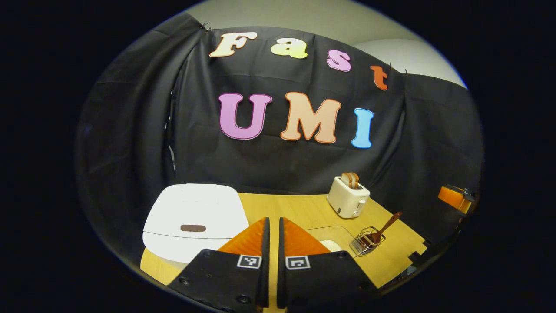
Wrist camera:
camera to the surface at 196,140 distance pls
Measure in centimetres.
Looks like 69.1 centimetres.
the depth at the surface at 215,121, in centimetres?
Its depth is about 71.7 centimetres.
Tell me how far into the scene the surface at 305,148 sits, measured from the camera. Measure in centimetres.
Depth: 78.9 centimetres.
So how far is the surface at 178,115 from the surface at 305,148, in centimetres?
About 77.0 centimetres, straight-line.
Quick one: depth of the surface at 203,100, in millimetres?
I'd say 664 millimetres.
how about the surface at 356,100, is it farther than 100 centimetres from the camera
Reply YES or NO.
NO
